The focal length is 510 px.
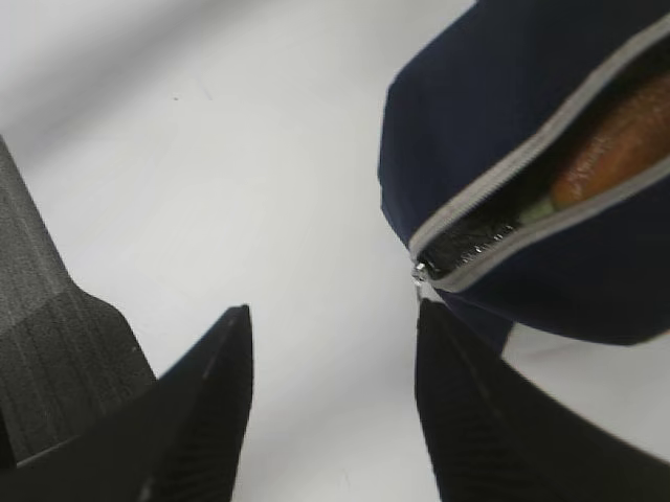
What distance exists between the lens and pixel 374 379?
14.49 inches

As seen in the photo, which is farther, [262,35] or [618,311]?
[262,35]

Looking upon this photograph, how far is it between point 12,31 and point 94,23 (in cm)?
9.7

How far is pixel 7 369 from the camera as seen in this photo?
1.438 ft

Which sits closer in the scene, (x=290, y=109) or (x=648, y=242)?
(x=648, y=242)

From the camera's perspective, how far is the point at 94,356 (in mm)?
421

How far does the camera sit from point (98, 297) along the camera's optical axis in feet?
1.40

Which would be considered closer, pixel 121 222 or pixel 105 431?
pixel 105 431

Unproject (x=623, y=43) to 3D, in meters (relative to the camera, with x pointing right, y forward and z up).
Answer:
(0.107, 0.193, 0.070)

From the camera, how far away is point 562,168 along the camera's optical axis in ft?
0.94

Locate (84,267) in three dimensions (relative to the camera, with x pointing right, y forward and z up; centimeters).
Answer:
(-21.4, 43.7, -3.0)

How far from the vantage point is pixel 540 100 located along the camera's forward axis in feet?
0.63

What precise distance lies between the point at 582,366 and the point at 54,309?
1.365 feet

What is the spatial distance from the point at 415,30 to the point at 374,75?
0.178 feet

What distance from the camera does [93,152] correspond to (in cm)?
47.2

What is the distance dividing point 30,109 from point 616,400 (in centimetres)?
55.3

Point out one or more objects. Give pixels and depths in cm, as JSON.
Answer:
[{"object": "bread", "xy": [618, 141], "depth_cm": 26.5}]

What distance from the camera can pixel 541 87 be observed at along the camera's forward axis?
0.632ft
